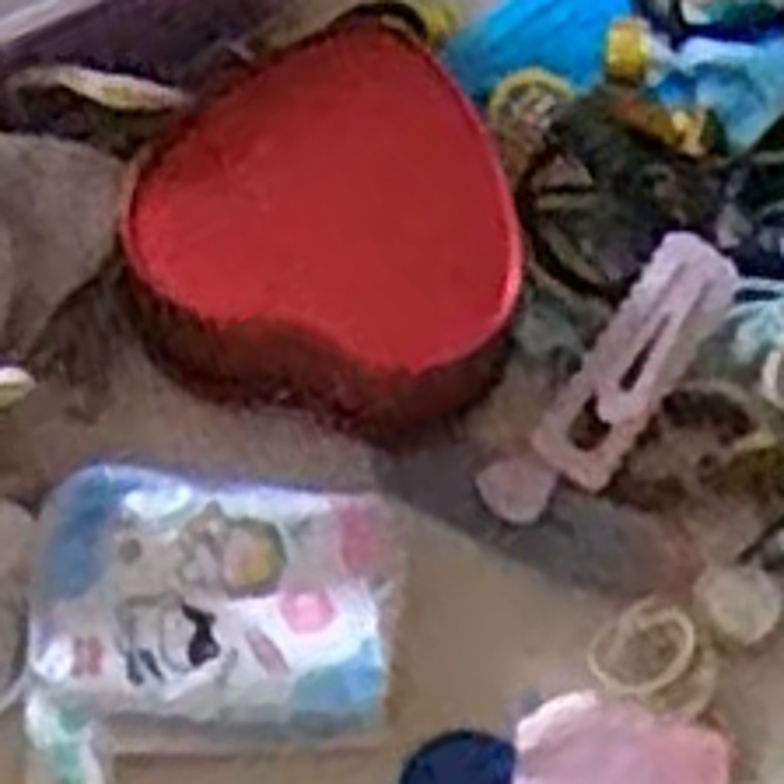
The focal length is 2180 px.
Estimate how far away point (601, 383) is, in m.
0.511
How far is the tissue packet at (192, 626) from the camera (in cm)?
48.8
